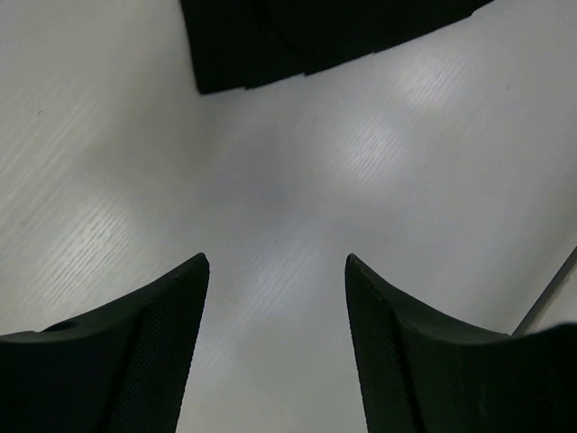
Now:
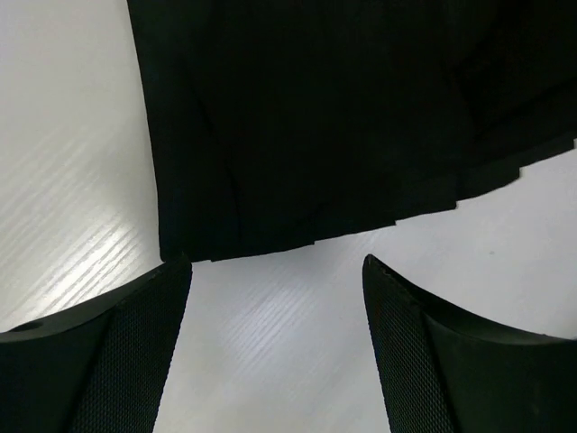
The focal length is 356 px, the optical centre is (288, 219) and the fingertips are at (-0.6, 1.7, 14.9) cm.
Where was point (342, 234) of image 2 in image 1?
[367, 54]
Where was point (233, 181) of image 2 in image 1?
out of view
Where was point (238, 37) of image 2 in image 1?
out of view
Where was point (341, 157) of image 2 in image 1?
out of view
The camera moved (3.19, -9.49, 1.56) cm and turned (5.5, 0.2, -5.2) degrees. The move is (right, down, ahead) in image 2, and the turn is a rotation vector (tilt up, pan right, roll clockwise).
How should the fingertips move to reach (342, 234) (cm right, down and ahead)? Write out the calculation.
Match in image 1: (367, 54)
Lens distortion: small
Without the rotation = (367, 54) rotated by (-5.5, -0.2, 5.2) degrees = (375, 101)
Shift in y = 101 - 234 = -133 px
Pixels from centre = 101 - 219 = -118 px
Depth = (focal length * move down - pixels from centre * move ahead) / shift = (356 * (-9.49) - (-118) * 1.56) / (-133) = (-3378.44 - (-184.08)) / (-133) = -3194.36 / (-133) = 24.0 cm
Right of the camera = (x - centre x) * depth / focal length = (342 - 288) * 24.0 / 356 = 3.6 cm
Down from the camera = (y - centre y) * depth / focal length = (234 - 219) * 24.0 / 356 = 1.0 cm
From the fingertips = (right, down, depth) - fingertips = (3.6, 1.0, 24.0) - (-0.6, 1.7, 14.9) = (4.2, -0.7, 9.1) cm
Between the fingers? no
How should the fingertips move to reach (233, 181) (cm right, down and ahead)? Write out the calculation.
Match in image 1: out of view, so can't triangulate
Depth: about 20.7 cm
Right of the camera = (x - centre x) * depth / focal length = (233 - 288) * 20.7 / 356 = -3.2 cm
Down from the camera = (y - centre y) * depth / focal length = (181 - 219) * 20.7 / 356 = -2.2 cm
From the fingertips = (right, down, depth) - fingertips = (-3.2, -2.2, 20.7) - (-0.6, 1.7, 14.9) = (-2.6, -3.9, 5.8) cm
Between the fingers? no
